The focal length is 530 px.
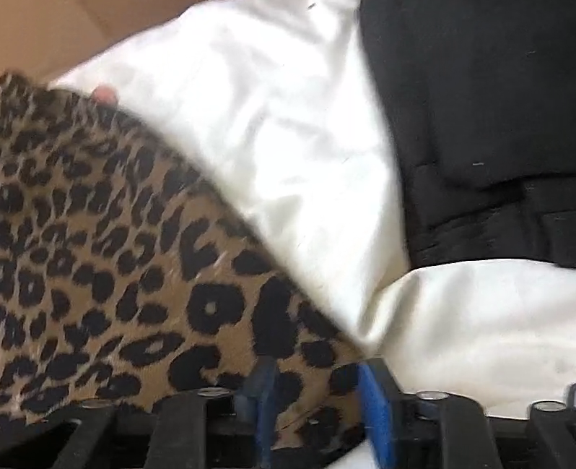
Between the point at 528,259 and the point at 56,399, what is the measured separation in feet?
0.65

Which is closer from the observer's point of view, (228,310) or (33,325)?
(228,310)

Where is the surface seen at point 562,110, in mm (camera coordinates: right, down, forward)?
(105, -49, 183)

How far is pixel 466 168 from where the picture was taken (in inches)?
7.71

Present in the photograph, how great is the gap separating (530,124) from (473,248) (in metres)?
0.05

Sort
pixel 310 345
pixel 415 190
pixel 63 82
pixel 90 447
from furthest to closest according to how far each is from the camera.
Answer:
pixel 63 82, pixel 415 190, pixel 310 345, pixel 90 447

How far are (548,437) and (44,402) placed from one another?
0.21 meters

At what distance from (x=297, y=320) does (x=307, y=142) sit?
106 mm

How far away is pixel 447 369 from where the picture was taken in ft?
0.59

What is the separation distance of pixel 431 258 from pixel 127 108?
0.833ft

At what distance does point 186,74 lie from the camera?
35.0 centimetres

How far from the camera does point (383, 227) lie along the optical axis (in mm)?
205

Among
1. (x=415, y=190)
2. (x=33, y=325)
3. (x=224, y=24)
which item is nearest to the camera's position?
(x=415, y=190)

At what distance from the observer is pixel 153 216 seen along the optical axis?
0.26 meters

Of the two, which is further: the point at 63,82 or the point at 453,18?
the point at 63,82

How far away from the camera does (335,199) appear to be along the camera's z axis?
23.0cm

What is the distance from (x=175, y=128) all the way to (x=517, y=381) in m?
0.24

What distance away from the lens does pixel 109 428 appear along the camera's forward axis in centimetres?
7.8

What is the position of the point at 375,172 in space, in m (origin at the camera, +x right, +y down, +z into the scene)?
(0.036, -0.026, 0.221)

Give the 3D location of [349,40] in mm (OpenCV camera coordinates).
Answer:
(35, -116, 303)

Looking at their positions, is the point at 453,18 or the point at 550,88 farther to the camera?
the point at 453,18

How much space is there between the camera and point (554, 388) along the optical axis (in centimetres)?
16.1

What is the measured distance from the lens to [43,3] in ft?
1.45
